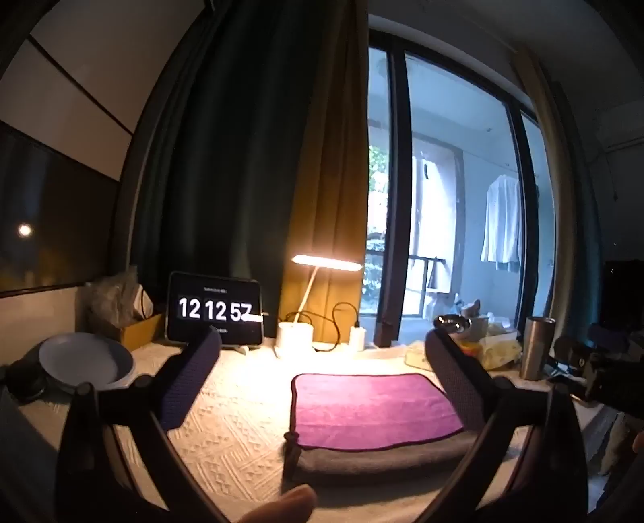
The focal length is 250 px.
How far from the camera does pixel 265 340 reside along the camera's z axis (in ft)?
2.211

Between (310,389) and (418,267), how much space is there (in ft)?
8.061

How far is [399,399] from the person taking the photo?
0.394 m

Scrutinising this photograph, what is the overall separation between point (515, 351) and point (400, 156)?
0.758 meters

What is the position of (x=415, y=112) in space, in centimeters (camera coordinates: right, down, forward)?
(92.5, -143.4, 196.3)

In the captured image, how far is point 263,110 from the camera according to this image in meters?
0.600

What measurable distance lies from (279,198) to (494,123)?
2471mm

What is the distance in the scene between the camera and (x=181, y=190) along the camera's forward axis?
60.1 centimetres

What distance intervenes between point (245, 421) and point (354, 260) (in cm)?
48.9

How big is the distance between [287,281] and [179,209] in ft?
1.233

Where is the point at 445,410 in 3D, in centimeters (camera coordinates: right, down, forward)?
(22.5, 27.0, 33.9)

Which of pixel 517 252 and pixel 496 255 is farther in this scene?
pixel 496 255

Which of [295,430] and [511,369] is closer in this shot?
[295,430]

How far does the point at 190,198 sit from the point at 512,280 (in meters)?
2.401

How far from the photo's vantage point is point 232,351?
553 millimetres

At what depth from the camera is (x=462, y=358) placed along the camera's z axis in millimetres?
76

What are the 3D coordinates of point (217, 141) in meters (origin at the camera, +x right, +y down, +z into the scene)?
(-0.298, -0.341, 0.610)

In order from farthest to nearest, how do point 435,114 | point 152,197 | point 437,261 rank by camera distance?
point 437,261 → point 435,114 → point 152,197

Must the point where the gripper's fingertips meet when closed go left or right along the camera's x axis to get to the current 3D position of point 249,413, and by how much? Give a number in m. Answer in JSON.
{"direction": "left", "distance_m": 0.109}

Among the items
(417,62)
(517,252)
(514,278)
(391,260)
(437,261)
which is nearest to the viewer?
(391,260)

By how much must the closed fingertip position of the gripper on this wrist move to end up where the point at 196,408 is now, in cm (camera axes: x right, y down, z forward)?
(-18.8, 19.3, 15.9)

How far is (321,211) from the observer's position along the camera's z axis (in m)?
0.662

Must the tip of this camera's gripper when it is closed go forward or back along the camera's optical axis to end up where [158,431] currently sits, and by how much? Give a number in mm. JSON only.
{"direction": "back", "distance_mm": 85}

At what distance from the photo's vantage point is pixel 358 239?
66.4 centimetres

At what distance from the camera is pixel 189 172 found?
1.962 feet

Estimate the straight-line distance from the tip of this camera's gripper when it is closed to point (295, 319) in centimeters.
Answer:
53.4

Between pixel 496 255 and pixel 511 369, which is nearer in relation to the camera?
pixel 511 369
